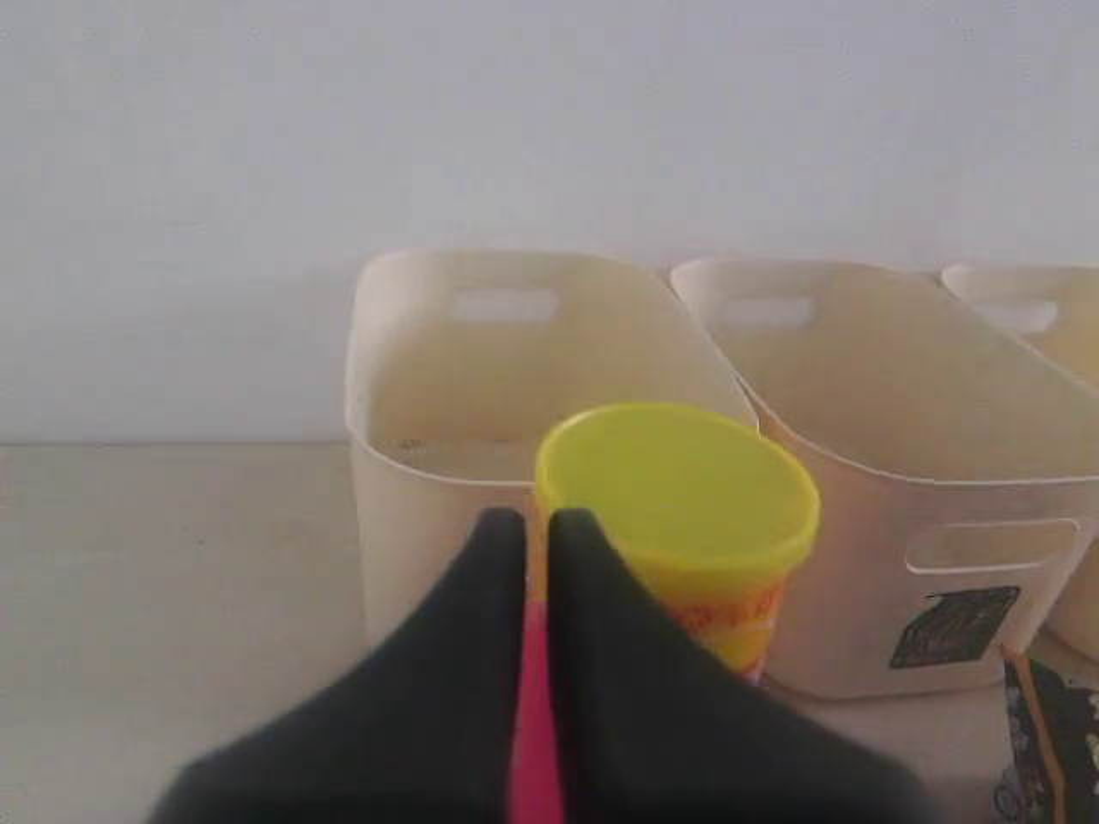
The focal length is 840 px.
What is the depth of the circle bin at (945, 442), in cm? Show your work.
True span ≈ 26.9 cm
Edge pixels: (865, 267), (969, 685)
Span in the image = √((969 - 865)² + (685 - 267)²) = 431 px
Distance = focal length · true span / span in the image = 840 · 26.9 / 431 = 52.4 cm
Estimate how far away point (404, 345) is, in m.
0.53
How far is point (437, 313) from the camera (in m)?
0.53
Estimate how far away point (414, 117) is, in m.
0.49
